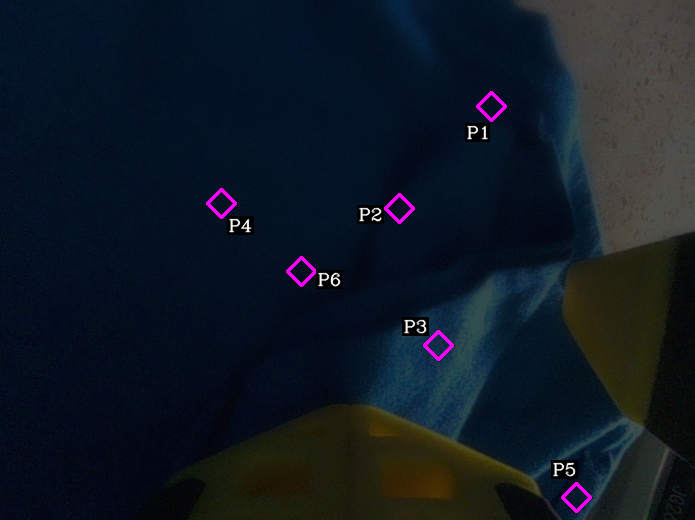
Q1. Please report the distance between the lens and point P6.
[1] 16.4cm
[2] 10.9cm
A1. [2]

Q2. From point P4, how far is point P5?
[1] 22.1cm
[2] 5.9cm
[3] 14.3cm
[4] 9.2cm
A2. [3]

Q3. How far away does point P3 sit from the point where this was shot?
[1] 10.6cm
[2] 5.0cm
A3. [1]

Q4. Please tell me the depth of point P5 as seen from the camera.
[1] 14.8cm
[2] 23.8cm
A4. [1]

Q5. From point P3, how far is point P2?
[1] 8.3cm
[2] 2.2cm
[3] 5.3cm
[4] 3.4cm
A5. [4]

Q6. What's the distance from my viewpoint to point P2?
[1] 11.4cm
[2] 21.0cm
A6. [1]

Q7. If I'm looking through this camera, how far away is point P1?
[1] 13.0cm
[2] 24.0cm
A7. [1]

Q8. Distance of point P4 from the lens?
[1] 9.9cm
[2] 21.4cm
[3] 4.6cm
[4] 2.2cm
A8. [1]

